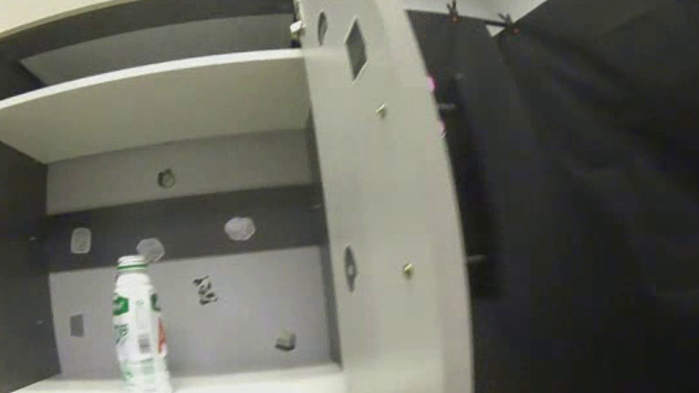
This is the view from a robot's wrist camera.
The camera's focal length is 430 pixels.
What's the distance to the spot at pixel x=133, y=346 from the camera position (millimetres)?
438
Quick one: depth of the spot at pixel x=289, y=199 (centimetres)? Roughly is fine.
76
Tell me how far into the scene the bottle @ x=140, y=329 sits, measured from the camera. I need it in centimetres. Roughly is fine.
45
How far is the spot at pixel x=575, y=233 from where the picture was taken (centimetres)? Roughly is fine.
96
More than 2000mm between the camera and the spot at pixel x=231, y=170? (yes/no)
No.
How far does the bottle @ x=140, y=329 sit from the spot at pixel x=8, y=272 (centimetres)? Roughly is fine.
27
